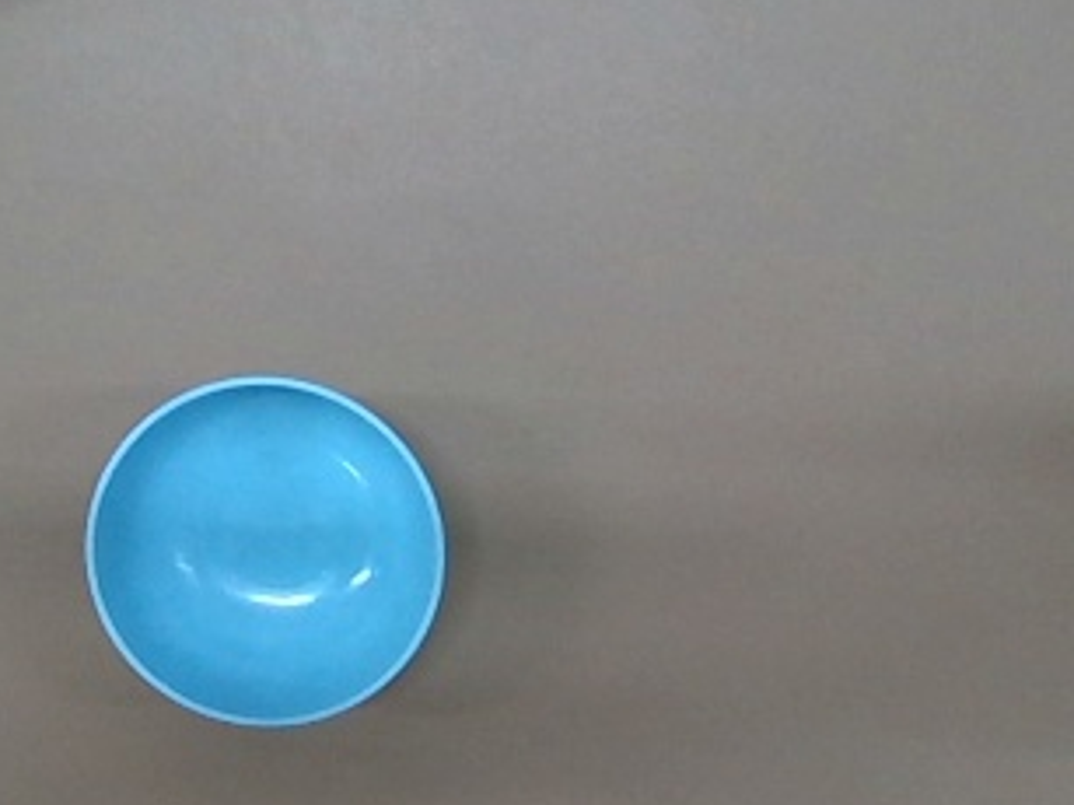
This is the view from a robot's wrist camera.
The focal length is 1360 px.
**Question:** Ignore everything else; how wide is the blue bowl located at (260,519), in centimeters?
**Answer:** 13.5 centimeters.

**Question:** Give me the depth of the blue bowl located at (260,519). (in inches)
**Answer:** 21.5 inches.

